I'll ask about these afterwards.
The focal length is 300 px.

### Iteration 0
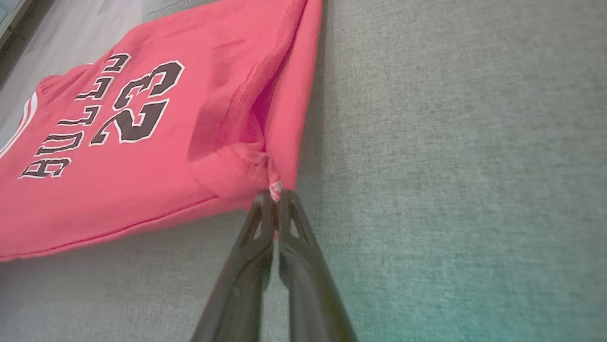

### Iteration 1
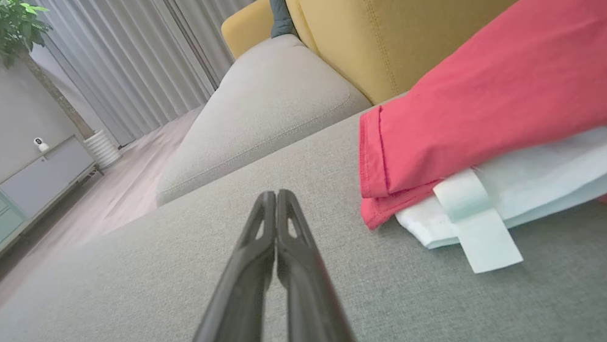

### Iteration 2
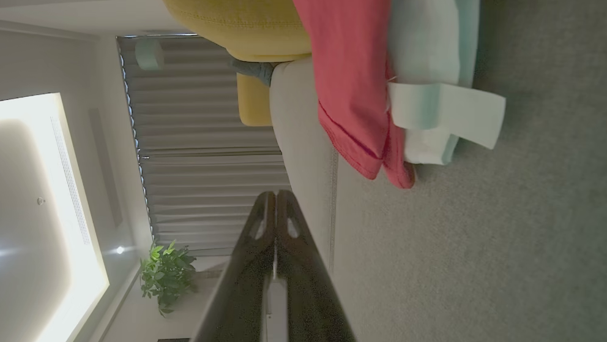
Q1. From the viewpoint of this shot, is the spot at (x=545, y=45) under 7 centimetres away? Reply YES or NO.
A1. NO

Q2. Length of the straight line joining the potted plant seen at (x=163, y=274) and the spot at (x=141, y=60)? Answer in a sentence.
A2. As the crow flies, the potted plant seen at (x=163, y=274) to the spot at (x=141, y=60) is 237.7 centimetres.

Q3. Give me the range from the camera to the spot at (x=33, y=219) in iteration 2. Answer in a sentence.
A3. Along the camera's viewing axis, the spot at (x=33, y=219) in iteration 2 is 238.3 centimetres out.

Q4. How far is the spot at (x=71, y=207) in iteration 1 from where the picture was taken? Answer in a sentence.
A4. The camera sees the spot at (x=71, y=207) in iteration 1 at a depth of 246.1 centimetres.

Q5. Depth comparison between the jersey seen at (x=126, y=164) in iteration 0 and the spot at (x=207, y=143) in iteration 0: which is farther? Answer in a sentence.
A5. Depth comparison of the jersey seen at (x=126, y=164) in iteration 0 and the spot at (x=207, y=143) in iteration 0: the farther is the jersey seen at (x=126, y=164) in iteration 0.

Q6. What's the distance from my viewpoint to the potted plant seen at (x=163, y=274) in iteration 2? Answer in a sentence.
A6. The potted plant seen at (x=163, y=274) in iteration 2 appears at a camera distance of 335.8 centimetres.

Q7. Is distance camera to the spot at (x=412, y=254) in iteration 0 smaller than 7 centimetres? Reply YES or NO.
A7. NO

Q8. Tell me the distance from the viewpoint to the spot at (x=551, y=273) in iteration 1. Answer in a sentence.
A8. The estimated depth of the spot at (x=551, y=273) in iteration 1 from the camera is 16.7 centimetres.

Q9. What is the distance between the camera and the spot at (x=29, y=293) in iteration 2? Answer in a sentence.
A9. The camera is separated from the spot at (x=29, y=293) in iteration 2 by 227.6 centimetres.

